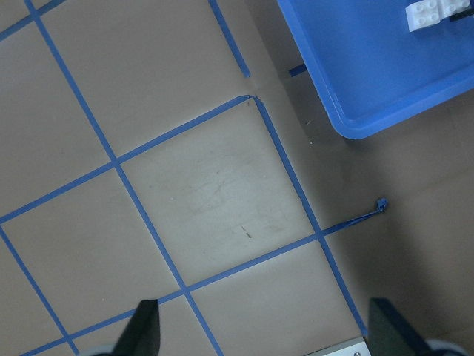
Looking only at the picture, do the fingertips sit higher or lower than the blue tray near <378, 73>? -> In the picture, the fingertips appear lower than the blue tray near <378, 73>.
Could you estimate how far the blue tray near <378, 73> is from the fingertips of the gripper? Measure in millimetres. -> It measures 421 mm.
